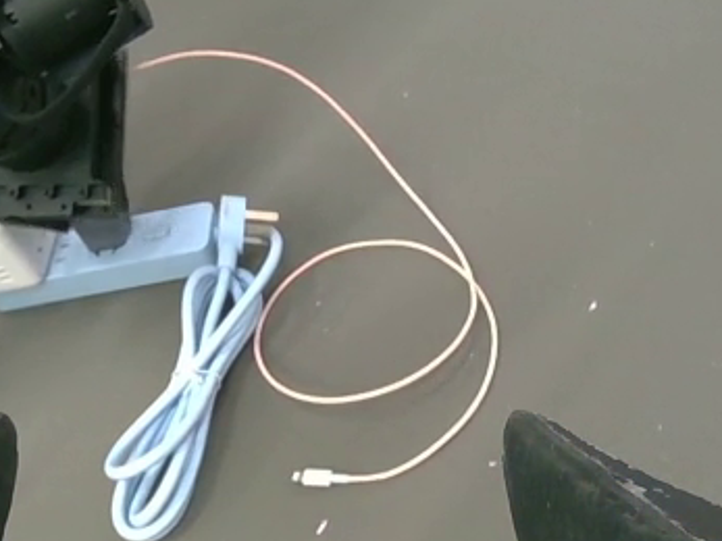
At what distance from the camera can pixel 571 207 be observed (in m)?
0.497

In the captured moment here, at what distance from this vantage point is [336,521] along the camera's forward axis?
40.2 cm

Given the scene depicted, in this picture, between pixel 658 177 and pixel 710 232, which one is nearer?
pixel 710 232

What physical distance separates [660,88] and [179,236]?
320 mm

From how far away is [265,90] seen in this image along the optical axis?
2.122 feet

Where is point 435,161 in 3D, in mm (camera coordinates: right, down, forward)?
(48, -71, 549)

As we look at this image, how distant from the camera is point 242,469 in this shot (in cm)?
43.2

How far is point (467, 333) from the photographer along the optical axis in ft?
1.496

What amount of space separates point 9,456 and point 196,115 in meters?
0.538

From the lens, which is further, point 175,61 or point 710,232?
point 175,61

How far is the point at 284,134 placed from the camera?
605 mm

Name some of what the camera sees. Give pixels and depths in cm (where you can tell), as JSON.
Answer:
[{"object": "coiled pale blue cord", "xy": [196, 383]}, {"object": "dark table", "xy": [654, 123], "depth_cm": 52.4}]

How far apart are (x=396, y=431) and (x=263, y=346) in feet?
0.337

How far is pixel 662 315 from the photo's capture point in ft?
1.431

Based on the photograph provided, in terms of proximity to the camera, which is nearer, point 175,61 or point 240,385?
point 240,385

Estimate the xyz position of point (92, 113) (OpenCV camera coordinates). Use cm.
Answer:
(-14.1, -8.2, 42.0)

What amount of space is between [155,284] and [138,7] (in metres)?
0.235

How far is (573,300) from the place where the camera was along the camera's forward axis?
0.455 m
